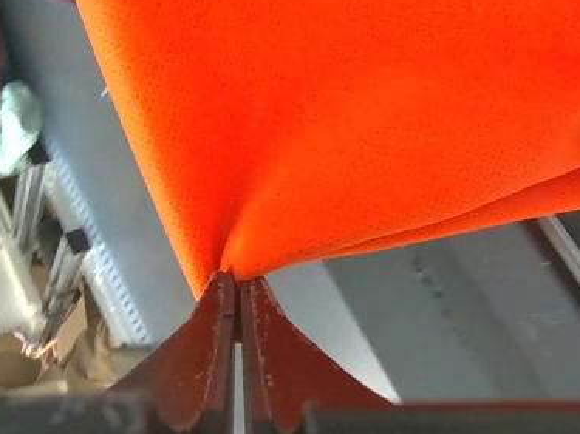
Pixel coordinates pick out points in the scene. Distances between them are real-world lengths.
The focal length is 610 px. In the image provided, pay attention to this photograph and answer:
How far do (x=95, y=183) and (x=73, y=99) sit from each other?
91 mm

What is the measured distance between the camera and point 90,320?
3.209 feet

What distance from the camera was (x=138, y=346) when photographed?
0.678 m

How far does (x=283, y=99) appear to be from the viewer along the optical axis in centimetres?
15.2

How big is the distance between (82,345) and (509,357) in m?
0.928

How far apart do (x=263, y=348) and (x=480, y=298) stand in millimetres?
209

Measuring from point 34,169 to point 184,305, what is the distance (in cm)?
35.3

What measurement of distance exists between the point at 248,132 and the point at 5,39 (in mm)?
717

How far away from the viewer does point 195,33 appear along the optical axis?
0.146 m

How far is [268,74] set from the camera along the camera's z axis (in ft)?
0.498

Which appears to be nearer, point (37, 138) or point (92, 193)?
point (92, 193)

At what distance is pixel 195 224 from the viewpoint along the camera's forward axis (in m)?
0.143

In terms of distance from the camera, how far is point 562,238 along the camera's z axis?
0.246 m

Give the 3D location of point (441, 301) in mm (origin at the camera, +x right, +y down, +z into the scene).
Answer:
(73, 41, 300)

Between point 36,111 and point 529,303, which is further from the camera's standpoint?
point 36,111

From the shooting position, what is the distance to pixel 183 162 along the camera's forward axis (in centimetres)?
14.3

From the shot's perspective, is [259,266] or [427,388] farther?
[427,388]

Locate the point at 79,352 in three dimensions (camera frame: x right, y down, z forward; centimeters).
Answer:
(-38.7, 25.0, 108.5)

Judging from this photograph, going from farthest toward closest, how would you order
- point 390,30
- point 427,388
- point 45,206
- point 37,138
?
point 45,206 > point 37,138 > point 427,388 > point 390,30

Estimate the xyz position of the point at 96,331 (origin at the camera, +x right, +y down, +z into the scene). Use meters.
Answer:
(-0.322, 0.190, 0.983)

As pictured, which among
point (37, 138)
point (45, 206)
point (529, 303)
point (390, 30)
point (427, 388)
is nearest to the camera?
point (390, 30)

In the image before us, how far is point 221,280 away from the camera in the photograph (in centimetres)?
13.3
